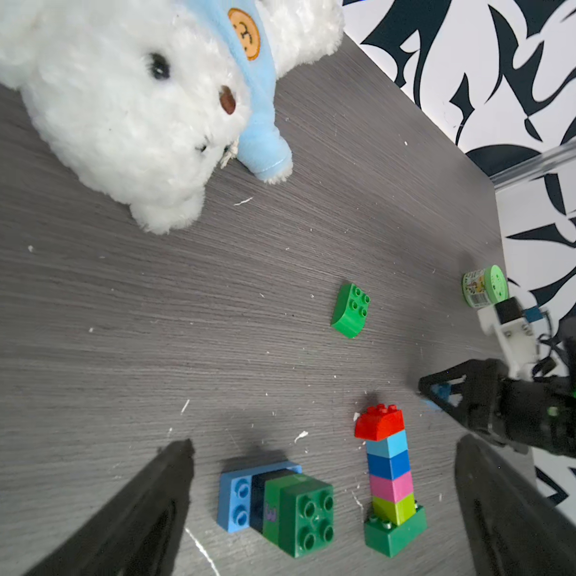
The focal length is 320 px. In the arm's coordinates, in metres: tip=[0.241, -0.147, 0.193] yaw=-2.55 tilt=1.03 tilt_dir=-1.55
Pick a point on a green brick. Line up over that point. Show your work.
Green brick: pixel (352, 305)
Spot straight below the gripper: (147, 425)
Offset right in the image ≈ 0.182 m
Offset up in the image ≈ 0.106 m
Image right, in the arm's axes = (cos(yaw), sin(yaw)) = (cos(-2.55), sin(-2.55)) = (-0.830, -0.558)
Image up, in the arm's axes = (-sin(yaw), cos(yaw)) = (0.558, -0.830)
Move = offset right * image right + offset up * image up = 0.182 * (-0.830, -0.558) + 0.106 * (0.558, -0.830) = (-0.092, -0.190) m
Target = tip + move = (0.241, -0.147) + (-0.092, -0.190) = (0.149, -0.337) m
Distance to move = sqrt((-0.092)^2 + (-0.190)^2) = 0.211 m
Lined up already (within 0.02 m)? 0.211 >= 0.02, so no
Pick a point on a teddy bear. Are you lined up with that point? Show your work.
Teddy bear: pixel (144, 80)
Spot straight below the gripper: (147, 425)
Offset right in the image ≈ -0.055 m
Offset up in the image ≈ 0.164 m
Image right, in the arm's axes = (cos(yaw), sin(yaw)) = (cos(-2.55), sin(-2.55)) = (-0.830, -0.558)
Image up, in the arm's axes = (-sin(yaw), cos(yaw)) = (0.558, -0.830)
Move = offset right * image right + offset up * image up = -0.055 * (-0.830, -0.558) + 0.164 * (0.558, -0.830) = (0.137, -0.105) m
Target = tip + move = (0.241, -0.147) + (0.137, -0.105) = (0.378, -0.252) m
Distance to move = sqrt(0.137^2 + (-0.105)^2) = 0.173 m
Lined up (within 0.02 m)? 0.173 >= 0.02, so no
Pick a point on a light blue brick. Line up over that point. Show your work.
Light blue brick: pixel (384, 449)
Spot straight below the gripper: (147, 425)
Offset right in the image ≈ 0.221 m
Offset up in the image ≈ -0.031 m
Image right, in the arm's axes = (cos(yaw), sin(yaw)) = (cos(-2.55), sin(-2.55)) = (-0.830, -0.558)
Image up, in the arm's axes = (-sin(yaw), cos(yaw)) = (0.558, -0.830)
Move = offset right * image right + offset up * image up = 0.221 * (-0.830, -0.558) + (-0.031) * (0.558, -0.830) = (-0.201, -0.098) m
Target = tip + move = (0.241, -0.147) + (-0.201, -0.098) = (0.040, -0.245) m
Distance to move = sqrt((-0.201)^2 + (-0.098)^2) = 0.224 m
Lined up already (within 0.02 m)? 0.224 >= 0.02, so no
